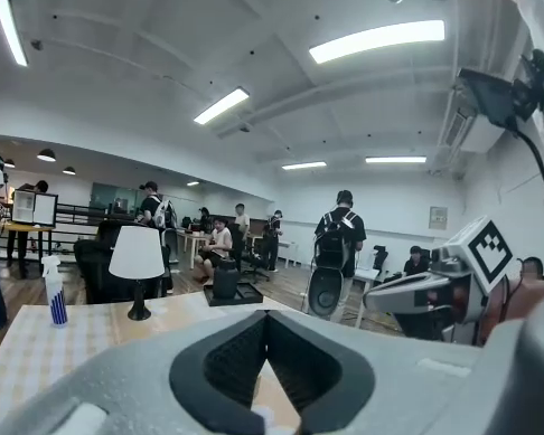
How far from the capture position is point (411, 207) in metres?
3.678

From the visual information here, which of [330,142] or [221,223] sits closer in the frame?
[221,223]

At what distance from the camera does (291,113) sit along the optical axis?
3.137 meters

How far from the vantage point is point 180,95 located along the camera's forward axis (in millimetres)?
2833

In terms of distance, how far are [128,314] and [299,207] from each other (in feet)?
17.092

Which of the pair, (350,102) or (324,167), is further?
(324,167)

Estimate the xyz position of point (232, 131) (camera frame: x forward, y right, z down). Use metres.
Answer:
(3.832, -0.950, -2.099)

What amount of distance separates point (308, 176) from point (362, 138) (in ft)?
7.165

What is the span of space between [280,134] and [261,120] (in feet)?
2.689

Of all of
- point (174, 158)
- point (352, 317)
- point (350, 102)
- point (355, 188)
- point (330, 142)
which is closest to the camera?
point (352, 317)

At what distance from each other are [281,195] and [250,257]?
3.051 meters

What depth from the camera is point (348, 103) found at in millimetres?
2559

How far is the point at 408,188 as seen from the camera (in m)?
3.756

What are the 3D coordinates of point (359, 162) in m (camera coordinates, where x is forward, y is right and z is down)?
(4.233, 2.377, -1.513)

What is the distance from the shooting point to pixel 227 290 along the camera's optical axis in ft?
2.745

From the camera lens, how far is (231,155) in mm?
4491

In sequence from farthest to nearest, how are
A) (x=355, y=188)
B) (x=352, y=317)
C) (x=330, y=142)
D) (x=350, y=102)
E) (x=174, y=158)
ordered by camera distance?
(x=355, y=188) > (x=330, y=142) > (x=174, y=158) > (x=350, y=102) > (x=352, y=317)

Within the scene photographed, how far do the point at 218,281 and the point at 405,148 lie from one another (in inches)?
164.39

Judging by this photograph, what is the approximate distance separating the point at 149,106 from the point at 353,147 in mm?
4534

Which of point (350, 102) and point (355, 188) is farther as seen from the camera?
point (355, 188)

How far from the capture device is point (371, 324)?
6.376ft

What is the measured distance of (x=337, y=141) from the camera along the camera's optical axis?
149.30 inches

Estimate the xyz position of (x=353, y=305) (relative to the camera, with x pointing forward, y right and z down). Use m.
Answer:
(2.580, 1.435, 1.537)
